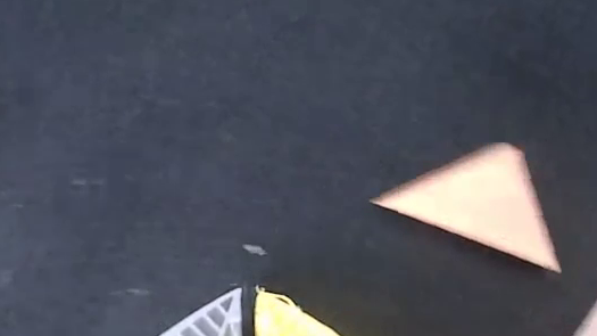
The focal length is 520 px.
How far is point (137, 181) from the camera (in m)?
0.127
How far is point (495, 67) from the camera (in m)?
0.128
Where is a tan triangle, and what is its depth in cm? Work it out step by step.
Pixel: (481, 205)
Edges: (465, 237), (501, 143)
Size in pixels = √((501 - 465)² + (237 - 143)²) = 101 px
Actual size ≈ 2.5 cm
Distance from the camera = focal length · actual size / size in pixels = 520 · 2.5 / 101 = 12.9 cm
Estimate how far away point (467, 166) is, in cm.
12.9
